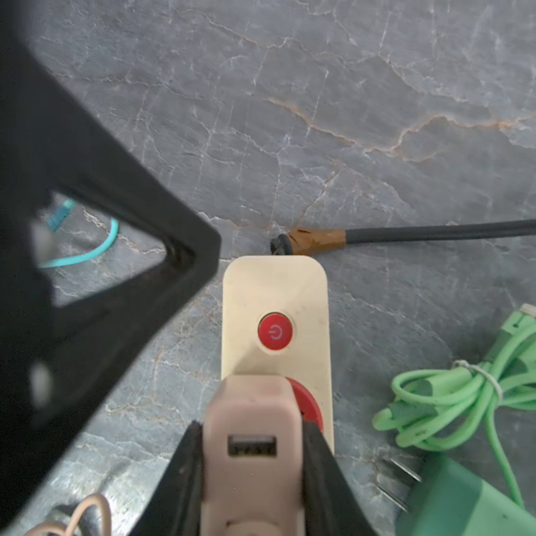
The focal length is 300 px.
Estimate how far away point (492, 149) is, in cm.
17.0
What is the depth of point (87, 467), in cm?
14.7
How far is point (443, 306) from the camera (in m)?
0.16
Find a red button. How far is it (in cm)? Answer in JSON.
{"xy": [276, 328], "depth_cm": 12.8}
